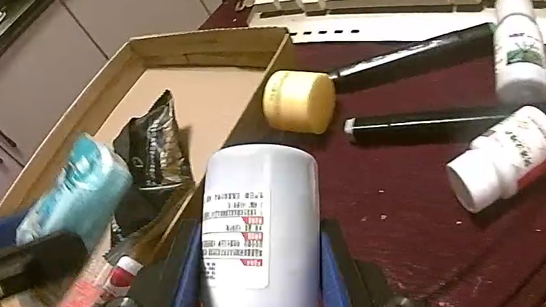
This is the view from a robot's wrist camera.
<question>If the camera may only move in a straight line, which of the yellow cap at (298, 100) or the white bottle at (261, 239) is the shorter trip to bump?</question>
<answer>the white bottle</answer>
<question>For an observer way out past the white bottle at (261, 239) and the yellow cap at (298, 100), facing the camera, which would be the foreground object, the yellow cap at (298, 100) or the white bottle at (261, 239)?</question>
<answer>the yellow cap</answer>
